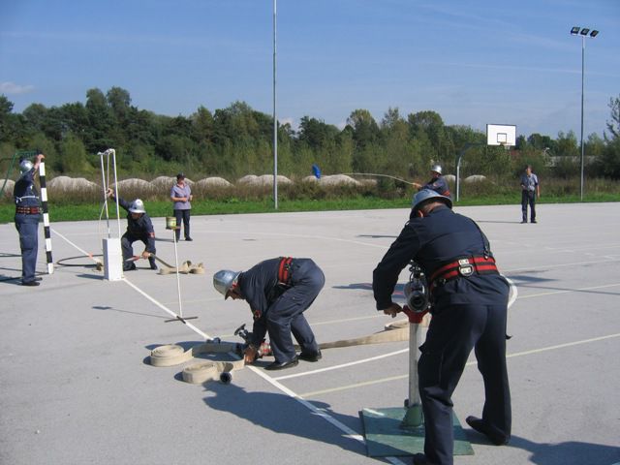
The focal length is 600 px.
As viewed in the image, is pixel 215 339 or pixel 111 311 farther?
pixel 111 311

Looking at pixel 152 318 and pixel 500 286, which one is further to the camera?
pixel 152 318

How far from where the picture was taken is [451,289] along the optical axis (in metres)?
4.09

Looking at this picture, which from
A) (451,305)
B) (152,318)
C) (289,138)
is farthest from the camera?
(289,138)

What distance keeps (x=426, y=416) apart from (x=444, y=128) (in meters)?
73.7

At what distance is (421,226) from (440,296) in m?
0.50

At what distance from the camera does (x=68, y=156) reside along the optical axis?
53156 mm

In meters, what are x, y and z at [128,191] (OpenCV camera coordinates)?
(-11.87, -2.69, 39.47)

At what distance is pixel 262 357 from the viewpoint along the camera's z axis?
684cm

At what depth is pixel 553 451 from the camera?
4508 millimetres

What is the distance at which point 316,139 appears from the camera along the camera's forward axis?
249ft

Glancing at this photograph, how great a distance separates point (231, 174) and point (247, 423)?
150 feet

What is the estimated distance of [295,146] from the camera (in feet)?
198

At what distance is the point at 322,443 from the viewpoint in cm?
471

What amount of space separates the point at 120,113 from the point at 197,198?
41.6 meters

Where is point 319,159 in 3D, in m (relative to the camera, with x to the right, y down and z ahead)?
(0.83, -6.61, 54.59)

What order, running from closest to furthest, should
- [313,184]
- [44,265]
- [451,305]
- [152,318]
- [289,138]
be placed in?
[451,305] < [152,318] < [44,265] < [313,184] < [289,138]

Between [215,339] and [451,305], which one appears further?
[215,339]

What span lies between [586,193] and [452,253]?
4718 cm

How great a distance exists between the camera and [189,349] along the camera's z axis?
716cm

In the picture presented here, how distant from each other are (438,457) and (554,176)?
58.1 m

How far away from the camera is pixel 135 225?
12.9m

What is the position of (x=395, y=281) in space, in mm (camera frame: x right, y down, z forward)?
(626, 357, 4410)
